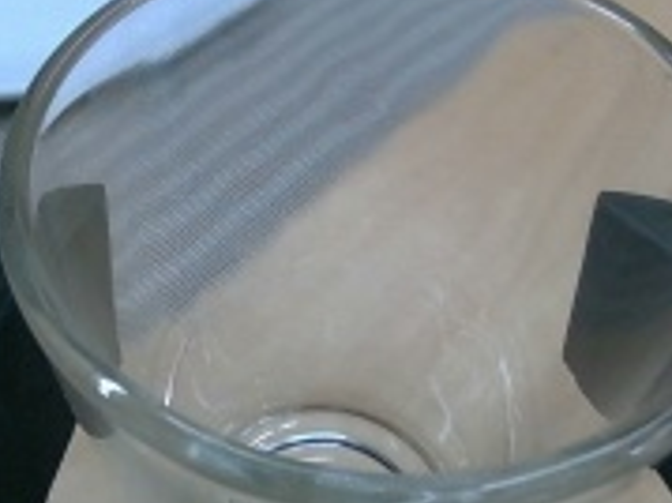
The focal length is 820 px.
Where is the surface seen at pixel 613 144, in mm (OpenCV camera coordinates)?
(32, -12, 97)

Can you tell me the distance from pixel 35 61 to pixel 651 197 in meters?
0.253

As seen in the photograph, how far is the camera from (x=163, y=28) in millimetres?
92

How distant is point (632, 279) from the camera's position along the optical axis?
0.306ft

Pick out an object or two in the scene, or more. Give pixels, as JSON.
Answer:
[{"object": "glass", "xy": [377, 328]}]

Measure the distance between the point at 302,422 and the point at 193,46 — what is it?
9.8 cm

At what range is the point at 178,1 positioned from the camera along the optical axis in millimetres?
91

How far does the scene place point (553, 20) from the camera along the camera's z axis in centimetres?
9.8

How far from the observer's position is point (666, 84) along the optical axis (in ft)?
0.290

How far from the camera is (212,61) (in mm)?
102

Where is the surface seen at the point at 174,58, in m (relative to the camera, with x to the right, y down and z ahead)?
(-0.019, -0.023, 0.096)

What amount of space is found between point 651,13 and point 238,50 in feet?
0.875

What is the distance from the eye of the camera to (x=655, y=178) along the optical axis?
0.297 feet

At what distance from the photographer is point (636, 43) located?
0.091 meters
